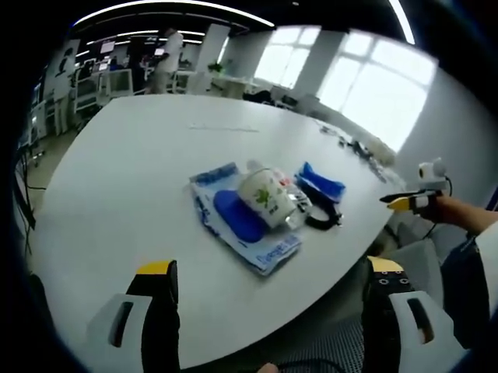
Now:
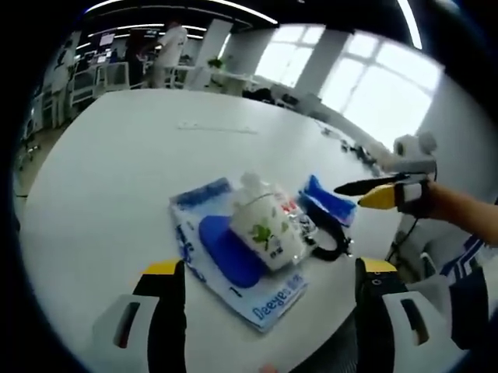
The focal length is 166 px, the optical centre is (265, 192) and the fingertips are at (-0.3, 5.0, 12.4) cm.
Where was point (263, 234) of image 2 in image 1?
[263, 196]
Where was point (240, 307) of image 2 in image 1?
[246, 254]
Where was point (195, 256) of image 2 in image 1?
[211, 218]
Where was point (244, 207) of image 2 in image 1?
[248, 178]
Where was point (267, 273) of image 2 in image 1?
[268, 232]
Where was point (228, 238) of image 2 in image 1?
[237, 206]
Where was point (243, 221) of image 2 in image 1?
[248, 188]
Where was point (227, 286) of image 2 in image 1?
[236, 240]
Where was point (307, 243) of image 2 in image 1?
[300, 210]
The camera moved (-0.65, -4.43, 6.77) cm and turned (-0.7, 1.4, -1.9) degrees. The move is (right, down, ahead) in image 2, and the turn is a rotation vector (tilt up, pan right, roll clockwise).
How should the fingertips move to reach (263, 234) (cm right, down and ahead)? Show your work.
Match in image 1: (263, 196)
Lens distortion: small
With the camera's turn undone = (263, 196) rotated by (0.7, -1.4, 1.9) degrees = (259, 194)
Shift in y = 194 - 234 = -40 px
Pixels from centre = 194 - 192 = 2 px
Depth = (focal length · move down - pixels from centre · move ahead) / shift = (166 · (-4.43) - 2 · 6.77) / (-40) = (-735.38 - 13.54) / (-40) = -748.92 / (-40) = 18.7 cm
Right of the camera ≈ -0.2 cm
Down from the camera ≈ 4.9 cm
Offset = (right, down, depth) - fingertips = (-0.2, 4.9, 18.7) - (-0.3, 5.0, 12.4) = (0.1, -0.1, 6.3) cm
Between the fingers? no
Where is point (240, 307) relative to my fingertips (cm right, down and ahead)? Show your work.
Match in image 1: (246, 254)
Lens distortion: too large to triangulate
Depth by eye ≈ 14.8 cm
Right of the camera ≈ -2.7 cm
Down from the camera ≈ 12.7 cm
Offset = (right, down, depth) - fingertips = (-2.7, 12.7, 14.8) - (-0.3, 5.0, 12.4) = (-2.4, 7.7, 2.4) cm
Between the fingers? no
